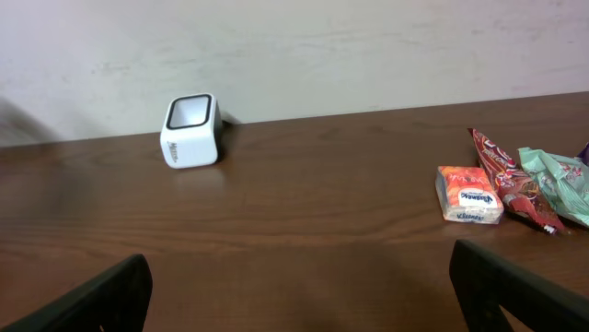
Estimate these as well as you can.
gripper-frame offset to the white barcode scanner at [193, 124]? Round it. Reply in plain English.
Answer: Go 7 inches left, 3 inches down and 16 inches forward.
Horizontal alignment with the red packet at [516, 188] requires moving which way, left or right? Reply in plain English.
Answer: Easy: right.
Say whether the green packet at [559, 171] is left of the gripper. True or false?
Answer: False.
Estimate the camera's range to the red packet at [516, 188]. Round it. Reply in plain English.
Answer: Roughly 13 inches from the viewpoint.
